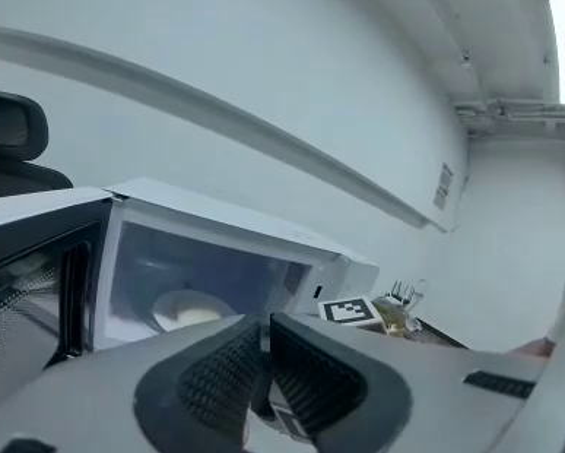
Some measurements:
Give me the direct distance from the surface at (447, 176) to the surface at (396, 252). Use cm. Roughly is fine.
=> Best guess: 125 cm.
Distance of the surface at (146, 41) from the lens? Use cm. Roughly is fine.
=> Its depth is about 78 cm.
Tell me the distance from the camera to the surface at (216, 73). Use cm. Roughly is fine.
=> Roughly 102 cm.
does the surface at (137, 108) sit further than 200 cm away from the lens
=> no
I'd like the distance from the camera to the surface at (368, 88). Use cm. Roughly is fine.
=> It's about 155 cm away.
